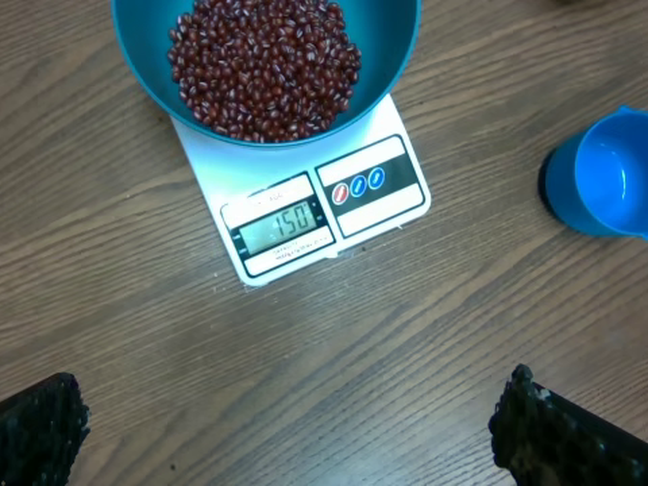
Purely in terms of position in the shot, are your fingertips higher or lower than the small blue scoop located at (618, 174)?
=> In the shot, the fingertips appear lower than the small blue scoop located at (618, 174).
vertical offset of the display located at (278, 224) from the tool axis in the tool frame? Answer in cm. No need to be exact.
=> In the gripper's own frame, the vertical correction needed to align with the display located at (278, 224) is 5 cm down.
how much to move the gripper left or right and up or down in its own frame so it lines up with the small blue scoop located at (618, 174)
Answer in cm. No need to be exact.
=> To center the small blue scoop located at (618, 174) on the tool axis, the gripper moves 26 cm right and 3 cm down.
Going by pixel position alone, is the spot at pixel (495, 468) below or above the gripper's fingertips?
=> The spot at pixel (495, 468) appears below the gripper's fingertips in the image.
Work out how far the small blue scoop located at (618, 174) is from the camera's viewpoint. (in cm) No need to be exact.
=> That's 35 cm.
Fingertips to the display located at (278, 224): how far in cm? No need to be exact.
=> Around 23 cm to the display located at (278, 224).
